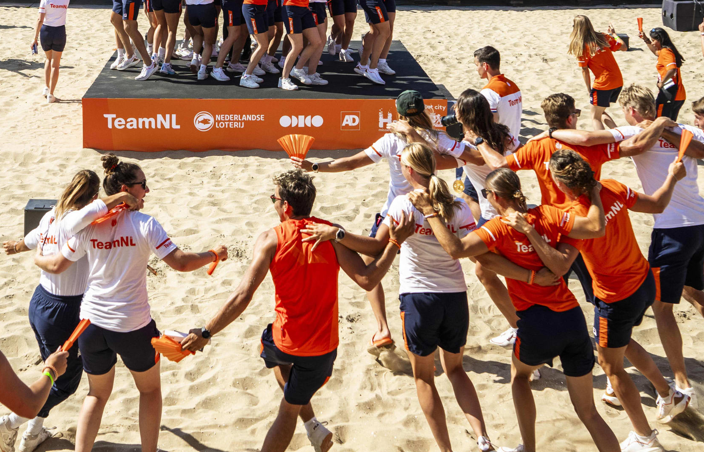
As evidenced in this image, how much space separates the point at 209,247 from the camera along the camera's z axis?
26.3ft

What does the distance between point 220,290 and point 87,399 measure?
223cm

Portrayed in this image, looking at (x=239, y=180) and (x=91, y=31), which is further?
(x=91, y=31)

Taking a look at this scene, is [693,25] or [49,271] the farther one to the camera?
[693,25]

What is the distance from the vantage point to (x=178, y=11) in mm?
11261

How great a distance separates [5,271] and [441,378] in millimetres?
3325

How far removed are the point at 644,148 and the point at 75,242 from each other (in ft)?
10.6

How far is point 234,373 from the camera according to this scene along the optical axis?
20.6ft

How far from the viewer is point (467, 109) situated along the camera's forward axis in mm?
5796

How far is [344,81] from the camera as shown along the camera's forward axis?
451 inches

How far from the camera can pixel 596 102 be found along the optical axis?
9565mm

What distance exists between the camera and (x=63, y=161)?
10018 millimetres

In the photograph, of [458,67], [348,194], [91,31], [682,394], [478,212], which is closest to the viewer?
[682,394]

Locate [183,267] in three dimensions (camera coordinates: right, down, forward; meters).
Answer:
(-0.79, 0.19, 4.68)

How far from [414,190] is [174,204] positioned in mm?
4565

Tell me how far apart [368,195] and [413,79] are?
2795mm

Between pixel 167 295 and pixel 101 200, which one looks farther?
pixel 167 295

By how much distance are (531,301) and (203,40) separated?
7.24 meters

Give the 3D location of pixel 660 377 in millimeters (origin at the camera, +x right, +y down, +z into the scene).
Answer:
(1654, 806, 5743)

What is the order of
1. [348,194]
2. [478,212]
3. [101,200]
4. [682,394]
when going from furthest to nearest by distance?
[348,194] > [478,212] > [682,394] > [101,200]

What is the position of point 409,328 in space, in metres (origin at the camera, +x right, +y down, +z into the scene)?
(0.27, 0.50, 5.15)

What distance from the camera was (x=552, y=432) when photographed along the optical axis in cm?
584

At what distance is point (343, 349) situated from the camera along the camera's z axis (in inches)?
262
